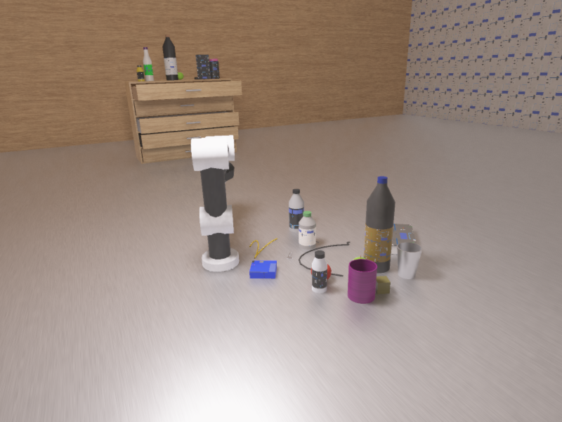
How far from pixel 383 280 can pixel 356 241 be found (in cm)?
35.9

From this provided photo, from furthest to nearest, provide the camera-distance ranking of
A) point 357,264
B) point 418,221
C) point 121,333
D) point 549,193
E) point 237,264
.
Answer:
point 549,193 > point 418,221 > point 237,264 > point 357,264 > point 121,333

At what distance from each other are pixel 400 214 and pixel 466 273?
1.764 feet

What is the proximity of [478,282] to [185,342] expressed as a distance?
883mm

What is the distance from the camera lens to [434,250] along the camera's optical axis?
1390mm

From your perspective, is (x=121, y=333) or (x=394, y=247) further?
(x=394, y=247)

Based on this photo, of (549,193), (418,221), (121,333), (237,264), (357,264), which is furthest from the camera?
(549,193)

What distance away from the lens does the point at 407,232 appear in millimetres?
1457

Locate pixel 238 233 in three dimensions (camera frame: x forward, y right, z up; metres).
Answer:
(1.572, -0.176, -0.094)

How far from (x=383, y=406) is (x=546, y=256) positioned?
3.104 feet

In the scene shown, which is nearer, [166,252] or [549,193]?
[166,252]

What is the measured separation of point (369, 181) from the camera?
223.8cm

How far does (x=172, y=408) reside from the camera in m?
0.764

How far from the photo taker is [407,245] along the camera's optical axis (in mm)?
1230

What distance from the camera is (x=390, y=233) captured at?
1.208m

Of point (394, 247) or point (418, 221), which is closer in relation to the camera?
point (394, 247)

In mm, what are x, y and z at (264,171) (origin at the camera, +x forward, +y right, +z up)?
(2533, -110, 264)

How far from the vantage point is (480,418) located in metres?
0.725

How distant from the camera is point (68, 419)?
2.444ft

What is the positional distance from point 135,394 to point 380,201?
0.824 m

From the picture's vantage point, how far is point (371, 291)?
1077 mm

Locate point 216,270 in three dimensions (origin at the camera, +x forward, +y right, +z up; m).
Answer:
(1.271, -0.217, -0.198)

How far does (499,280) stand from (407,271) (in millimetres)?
284
